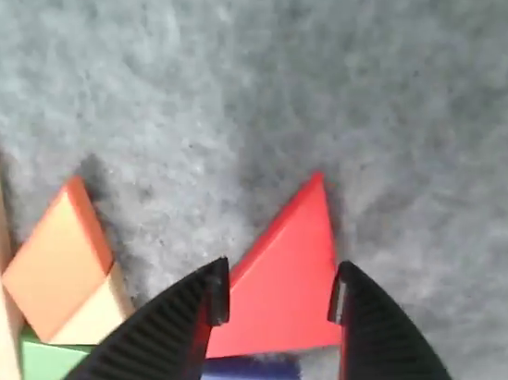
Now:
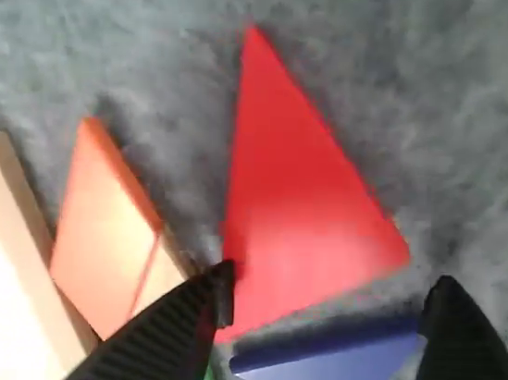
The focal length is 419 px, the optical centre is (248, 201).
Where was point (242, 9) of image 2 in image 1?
[237, 144]
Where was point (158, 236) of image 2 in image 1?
[106, 274]
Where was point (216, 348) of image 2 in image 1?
hidden
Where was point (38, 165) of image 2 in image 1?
[17, 186]
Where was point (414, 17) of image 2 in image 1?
[359, 194]
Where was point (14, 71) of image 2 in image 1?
[21, 114]
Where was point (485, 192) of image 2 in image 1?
hidden
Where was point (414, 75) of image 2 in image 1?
[344, 228]
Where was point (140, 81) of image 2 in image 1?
[133, 160]
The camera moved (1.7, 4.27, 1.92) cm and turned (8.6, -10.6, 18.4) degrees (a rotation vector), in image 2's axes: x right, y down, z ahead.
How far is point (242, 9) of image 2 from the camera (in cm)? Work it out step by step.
In image 1: (237, 144)
Lens distortion: small
Corrected for the turn = (237, 144) rotated by (-8.6, 10.6, -18.4) degrees = (306, 200)
Parallax in y = 200 - 9 = 191 px
Pixels from centre = 200 - 201 = -1 px
Depth = (focal length * move down - pixels from centre * move ahead) / parallax = (419 * 4.27 - (-1) * 1.92) / 191 = (1789.13 - (-1.92)) / 191 = 1791.05 / 191 = 9.4 cm
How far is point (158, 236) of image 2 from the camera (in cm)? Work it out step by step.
In image 1: (106, 274)
Lens distortion: small
Corrected for the turn = (106, 274) rotated by (-8.6, 10.6, -18.4) degrees = (223, 366)
Parallax in y = 366 - 236 = 130 px
Pixels from centre = 366 - 201 = 165 px
Depth = (focal length * move down - pixels from centre * move ahead) / parallax = (419 * 4.27 - 165 * 1.92) / 130 = (1789.13 - 316.8) / 130 = 1472.33 / 130 = 11.3 cm
